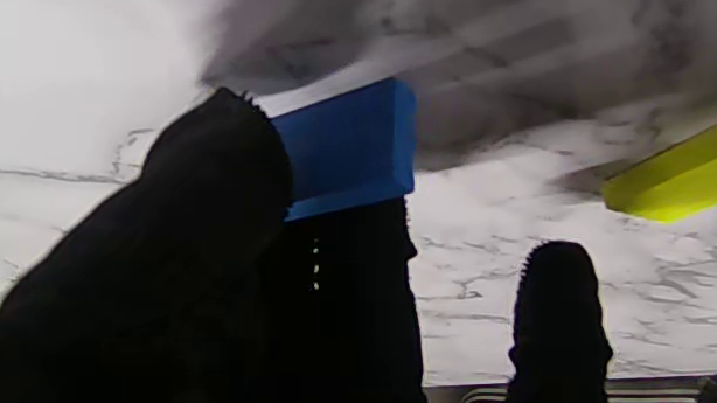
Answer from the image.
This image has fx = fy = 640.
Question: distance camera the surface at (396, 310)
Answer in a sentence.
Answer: I'd say 123 mm.

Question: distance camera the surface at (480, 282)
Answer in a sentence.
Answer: I'd say 237 mm.

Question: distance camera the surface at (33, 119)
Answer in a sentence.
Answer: I'd say 128 mm.

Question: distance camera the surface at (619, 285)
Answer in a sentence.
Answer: I'd say 235 mm.

